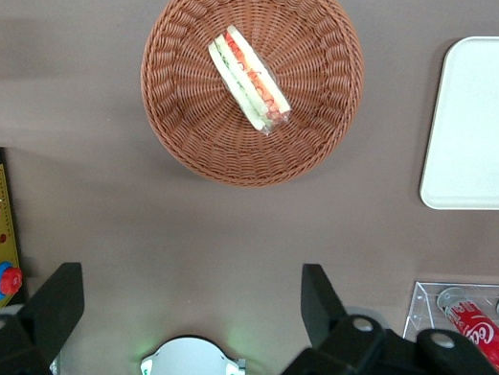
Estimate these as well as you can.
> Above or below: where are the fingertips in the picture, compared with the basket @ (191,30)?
below
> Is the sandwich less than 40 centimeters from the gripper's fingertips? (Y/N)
Y
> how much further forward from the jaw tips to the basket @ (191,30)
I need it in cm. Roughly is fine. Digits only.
38
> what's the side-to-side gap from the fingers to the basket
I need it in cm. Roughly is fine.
left 3
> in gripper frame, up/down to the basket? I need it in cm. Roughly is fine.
up 16
